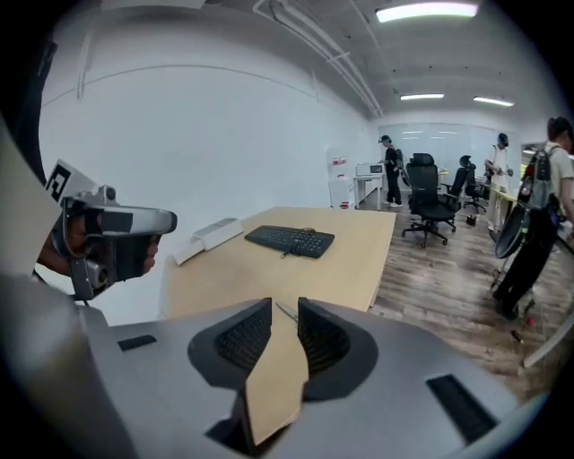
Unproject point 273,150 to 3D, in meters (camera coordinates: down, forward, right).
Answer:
(-0.769, 1.149, -0.121)

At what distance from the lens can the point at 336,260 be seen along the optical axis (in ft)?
1.286

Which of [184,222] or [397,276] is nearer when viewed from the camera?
[184,222]

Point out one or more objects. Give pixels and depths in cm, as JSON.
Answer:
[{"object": "keyboard", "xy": [291, 238], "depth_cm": 54.8}]

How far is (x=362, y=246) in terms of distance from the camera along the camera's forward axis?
427mm

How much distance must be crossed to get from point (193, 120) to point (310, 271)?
3.730ft

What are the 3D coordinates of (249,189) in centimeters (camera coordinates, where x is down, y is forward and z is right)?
(-34.8, 105.3, -30.2)

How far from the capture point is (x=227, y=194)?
931 mm

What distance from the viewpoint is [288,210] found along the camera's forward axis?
3.351 feet

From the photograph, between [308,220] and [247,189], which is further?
[247,189]

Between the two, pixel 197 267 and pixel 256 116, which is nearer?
pixel 197 267

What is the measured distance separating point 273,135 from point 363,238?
3.963ft

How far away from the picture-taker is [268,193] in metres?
1.190

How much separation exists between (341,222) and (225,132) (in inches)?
40.04

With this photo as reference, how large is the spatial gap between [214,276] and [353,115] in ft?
13.054

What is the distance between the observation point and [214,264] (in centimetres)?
52.3

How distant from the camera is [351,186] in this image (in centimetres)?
185.6

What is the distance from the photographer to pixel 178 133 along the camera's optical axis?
0.603 metres
